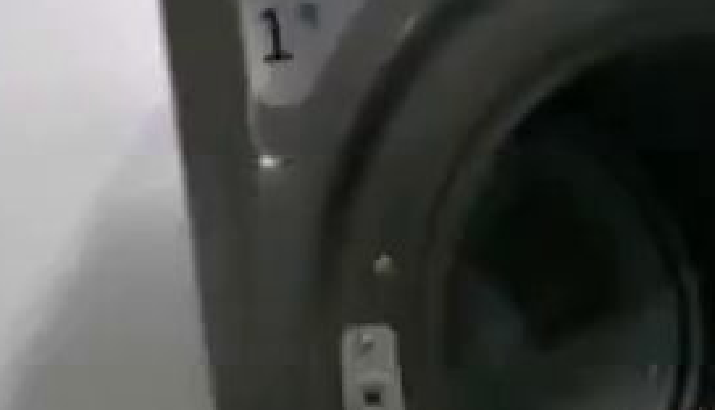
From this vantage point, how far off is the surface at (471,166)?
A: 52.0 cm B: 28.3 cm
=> A
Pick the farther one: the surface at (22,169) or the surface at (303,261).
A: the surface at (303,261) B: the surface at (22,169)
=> B
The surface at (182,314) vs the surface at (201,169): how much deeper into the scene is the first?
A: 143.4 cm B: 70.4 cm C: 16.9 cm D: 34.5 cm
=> B
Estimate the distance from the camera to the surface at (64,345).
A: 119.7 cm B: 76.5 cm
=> A
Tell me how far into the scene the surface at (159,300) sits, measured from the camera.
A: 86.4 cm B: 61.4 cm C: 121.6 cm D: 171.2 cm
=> C
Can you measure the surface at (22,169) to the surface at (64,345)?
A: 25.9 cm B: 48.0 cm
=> A
